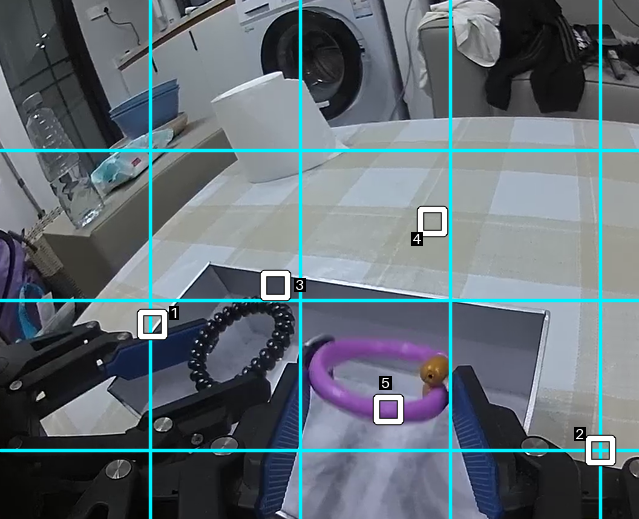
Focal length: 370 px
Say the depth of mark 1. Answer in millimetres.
About 305 mm.
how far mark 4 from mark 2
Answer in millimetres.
About 210 mm.
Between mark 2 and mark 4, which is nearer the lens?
Mark 2.
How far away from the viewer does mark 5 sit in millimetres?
About 105 mm.
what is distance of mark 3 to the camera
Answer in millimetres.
About 193 mm.
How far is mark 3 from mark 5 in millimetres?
About 104 mm.
